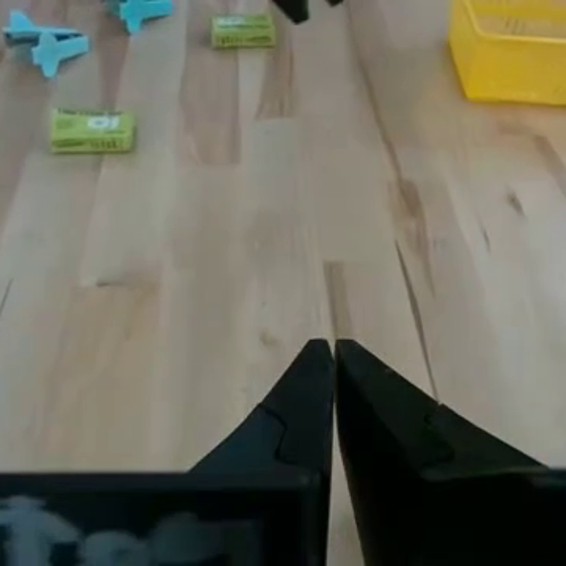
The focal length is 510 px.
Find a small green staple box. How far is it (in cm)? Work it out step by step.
Position in the image: (246, 30)
Endpoints: (211, 31), (274, 31)
Apparent span = 274 − 211 = 63 px
True span ≈ 5.0 cm
Distance from the camera = focal length × true span / apparent span = 510 × 5.0 / 63 = 40.5 cm
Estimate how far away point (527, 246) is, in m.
0.30
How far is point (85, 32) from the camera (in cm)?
41.1
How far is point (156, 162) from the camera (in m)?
0.33
